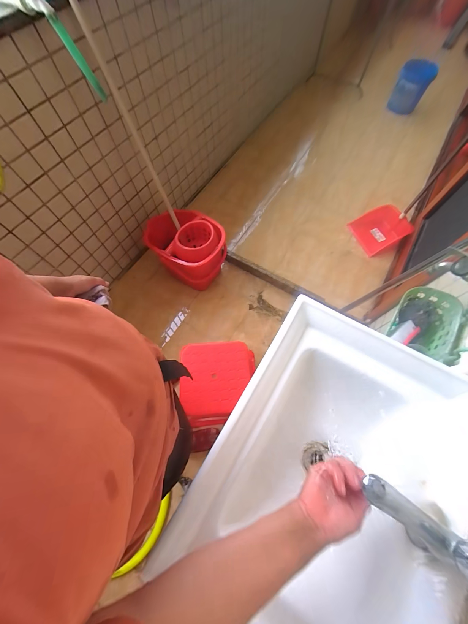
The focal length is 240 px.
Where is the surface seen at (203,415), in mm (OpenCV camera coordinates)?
(-106, 363, 839)

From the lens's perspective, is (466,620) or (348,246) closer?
(466,620)

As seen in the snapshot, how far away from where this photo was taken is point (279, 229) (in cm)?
207.6

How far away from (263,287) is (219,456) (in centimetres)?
105.1

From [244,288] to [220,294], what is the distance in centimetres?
14.0

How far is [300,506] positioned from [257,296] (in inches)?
43.31

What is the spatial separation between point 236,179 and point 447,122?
167.2cm

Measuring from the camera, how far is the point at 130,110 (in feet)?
3.189

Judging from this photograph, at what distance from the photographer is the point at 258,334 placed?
128.3cm

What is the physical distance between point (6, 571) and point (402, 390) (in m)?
0.522

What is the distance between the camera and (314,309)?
0.481 metres

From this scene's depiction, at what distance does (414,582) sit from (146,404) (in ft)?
1.478

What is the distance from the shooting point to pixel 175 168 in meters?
1.356

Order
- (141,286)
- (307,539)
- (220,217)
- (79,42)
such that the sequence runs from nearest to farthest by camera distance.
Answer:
(307,539) → (79,42) → (141,286) → (220,217)

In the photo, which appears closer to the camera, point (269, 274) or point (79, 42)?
point (79, 42)

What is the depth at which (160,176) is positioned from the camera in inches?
51.61

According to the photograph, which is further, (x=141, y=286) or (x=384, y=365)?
(x=141, y=286)

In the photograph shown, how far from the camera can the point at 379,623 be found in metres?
0.321

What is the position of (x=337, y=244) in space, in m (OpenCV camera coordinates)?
(0.663, -0.430, 1.523)

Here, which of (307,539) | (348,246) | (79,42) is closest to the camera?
(307,539)

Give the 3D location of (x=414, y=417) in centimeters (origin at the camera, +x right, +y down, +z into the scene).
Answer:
(31.8, 18.5, 42.0)

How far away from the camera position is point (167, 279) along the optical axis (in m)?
1.367

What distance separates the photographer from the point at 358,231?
4.834 ft
